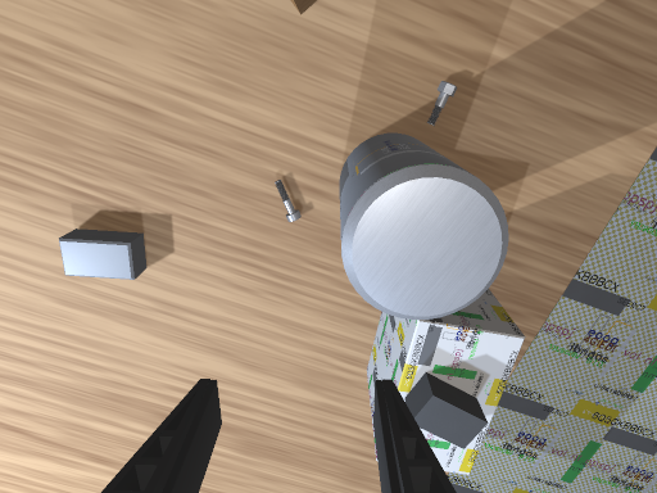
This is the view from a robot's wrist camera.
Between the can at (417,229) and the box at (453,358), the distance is 3.8 inches.
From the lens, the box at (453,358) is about 8.7 inches away.
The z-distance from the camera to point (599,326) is 41.0 inches.
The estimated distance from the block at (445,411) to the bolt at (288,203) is 6.1 inches.
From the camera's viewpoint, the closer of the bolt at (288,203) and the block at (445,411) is the block.
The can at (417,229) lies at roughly 6.3 inches from the camera.
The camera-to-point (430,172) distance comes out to 6.0 inches.
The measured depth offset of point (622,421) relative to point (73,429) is 31.1 inches.
